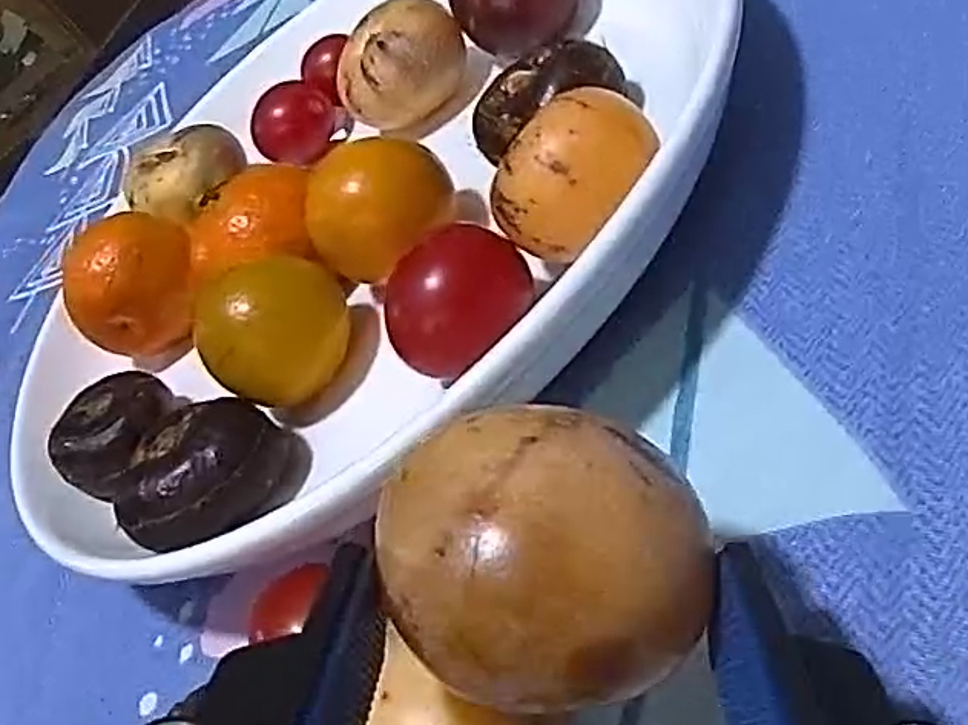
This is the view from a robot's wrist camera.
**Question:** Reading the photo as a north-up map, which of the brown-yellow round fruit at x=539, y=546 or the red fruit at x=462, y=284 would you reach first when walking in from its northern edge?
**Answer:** the red fruit

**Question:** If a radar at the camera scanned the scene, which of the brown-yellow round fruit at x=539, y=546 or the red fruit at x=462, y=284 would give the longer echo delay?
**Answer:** the red fruit

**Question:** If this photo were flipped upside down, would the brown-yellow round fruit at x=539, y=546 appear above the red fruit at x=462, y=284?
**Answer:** yes

